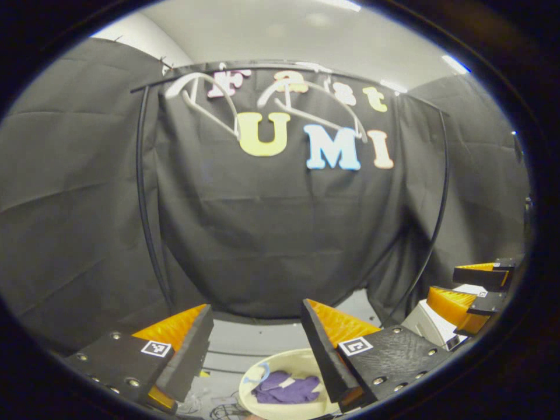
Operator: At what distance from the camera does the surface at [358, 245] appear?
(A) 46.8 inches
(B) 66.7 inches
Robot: (A) 46.8 inches
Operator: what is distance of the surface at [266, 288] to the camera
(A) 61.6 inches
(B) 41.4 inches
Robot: (B) 41.4 inches
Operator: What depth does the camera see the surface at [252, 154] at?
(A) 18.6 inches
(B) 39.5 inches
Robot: (B) 39.5 inches
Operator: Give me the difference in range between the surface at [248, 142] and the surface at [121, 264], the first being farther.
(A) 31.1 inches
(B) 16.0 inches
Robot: (B) 16.0 inches
